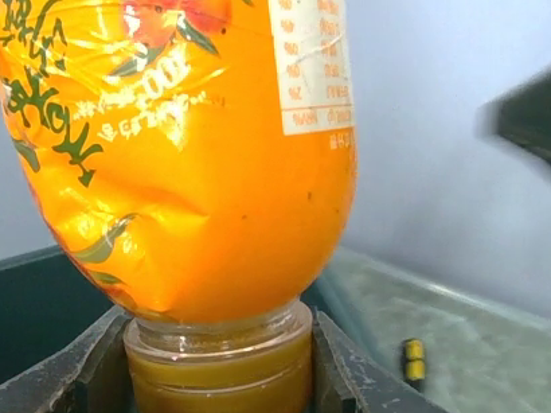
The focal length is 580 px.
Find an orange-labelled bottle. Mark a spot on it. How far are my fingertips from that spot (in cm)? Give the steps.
Where the fingertips would meet: at (227, 319), depth ~ 14.9 cm
Orange-labelled bottle: at (167, 26), depth ~ 8.6 cm
Ahead = object depth - fingertip depth = 8.6 - 14.9 = -6.3 cm
Right of the fingertips ~ -0.6 cm
Down from the fingertips ~ -5.1 cm
Distance = sqrt(ahead**2 + right**2 + down**2) = sqrt((-6.3)**2 + (-0.6)**2 + (-5.1)**2) = 8.1 cm
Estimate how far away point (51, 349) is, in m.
0.458
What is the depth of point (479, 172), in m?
0.726
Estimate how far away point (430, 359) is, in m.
0.723
